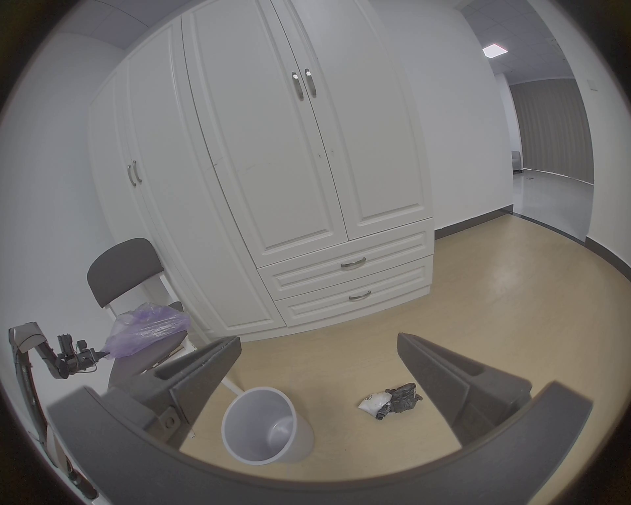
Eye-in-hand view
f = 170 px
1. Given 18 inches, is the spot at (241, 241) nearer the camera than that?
No
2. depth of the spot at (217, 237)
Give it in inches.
It's roughly 24.9 inches from the lens.
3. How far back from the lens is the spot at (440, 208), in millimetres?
1203 millimetres or so.
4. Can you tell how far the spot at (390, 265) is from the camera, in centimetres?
I'd estimate 72.9 centimetres.
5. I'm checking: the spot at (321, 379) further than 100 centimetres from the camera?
No
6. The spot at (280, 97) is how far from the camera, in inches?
Maybe 17.6 inches.
